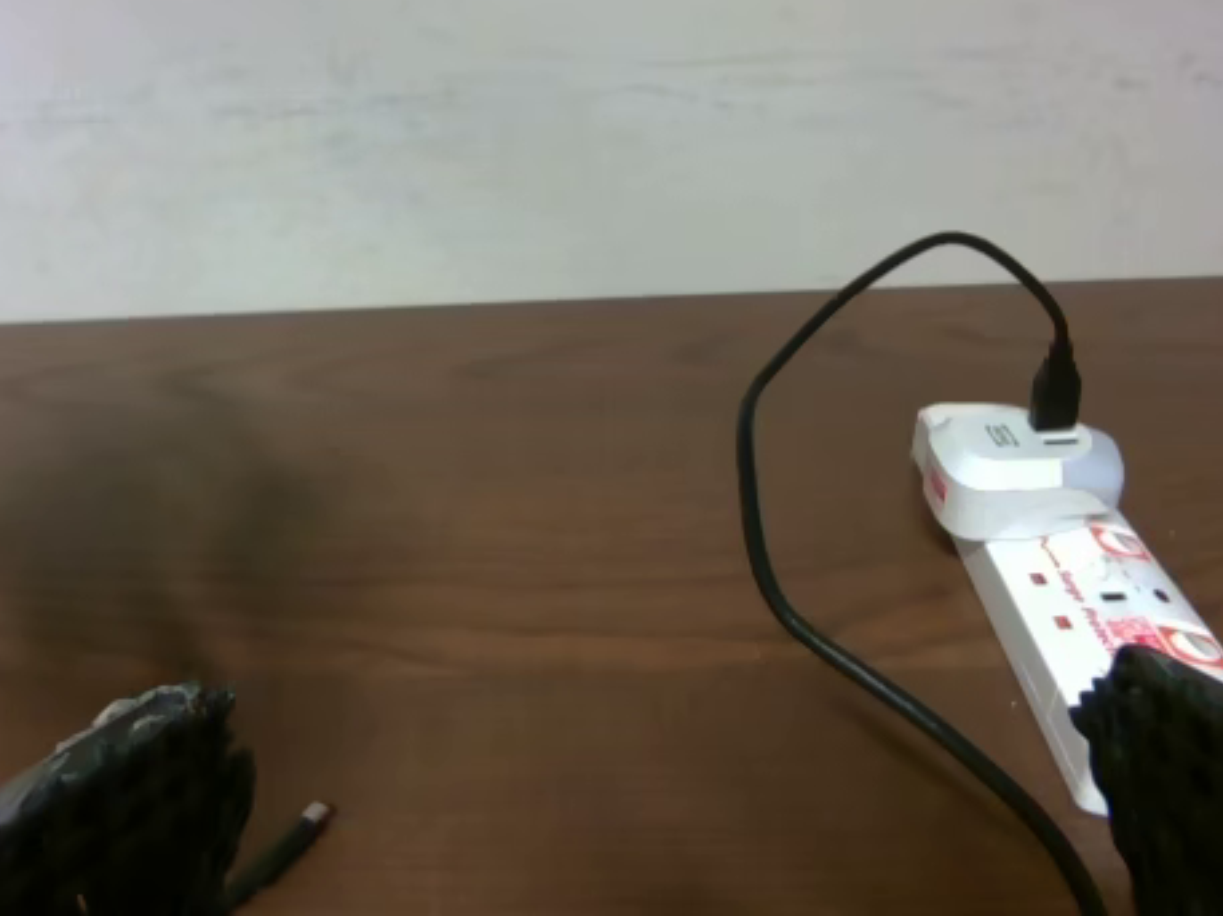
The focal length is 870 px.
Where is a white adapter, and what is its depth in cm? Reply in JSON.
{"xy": [1079, 593], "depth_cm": 29.5}
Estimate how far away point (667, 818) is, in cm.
26.5
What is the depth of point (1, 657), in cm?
34.3
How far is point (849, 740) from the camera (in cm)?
28.4
